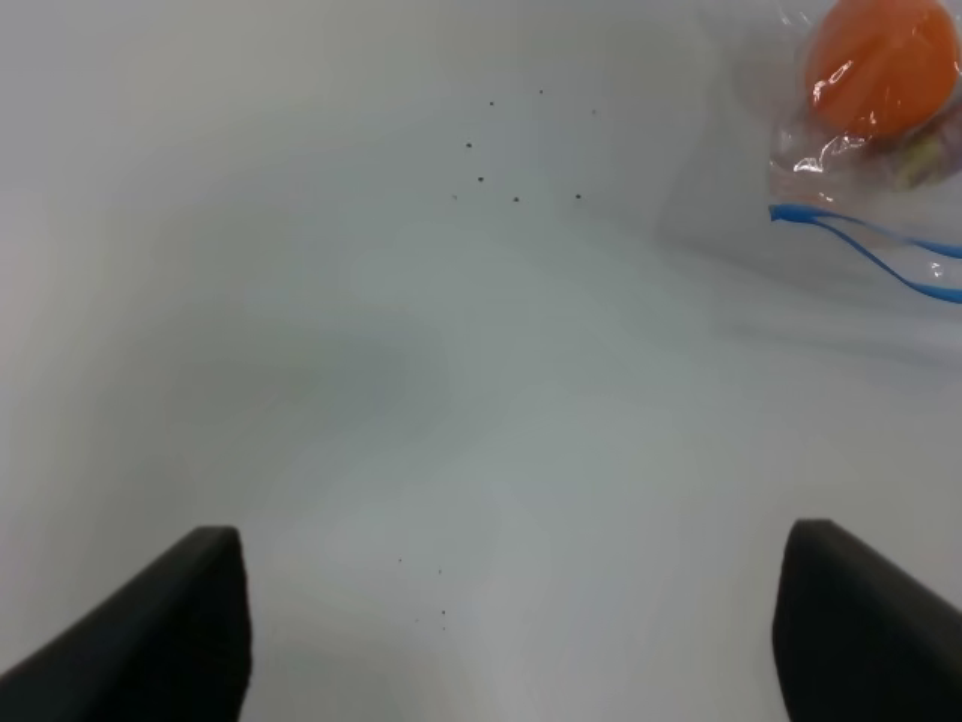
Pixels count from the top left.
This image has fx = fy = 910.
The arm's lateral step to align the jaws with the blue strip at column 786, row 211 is 6.0 in right.
